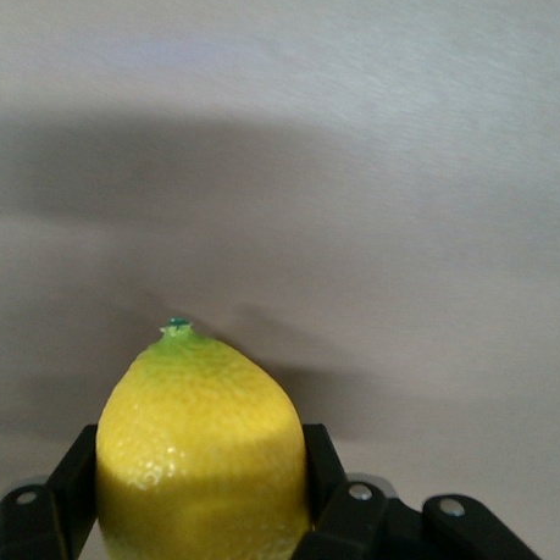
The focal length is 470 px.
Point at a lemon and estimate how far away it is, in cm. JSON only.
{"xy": [200, 443], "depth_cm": 11.7}
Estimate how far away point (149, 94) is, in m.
0.140
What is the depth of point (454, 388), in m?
0.162
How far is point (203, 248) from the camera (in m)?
0.153
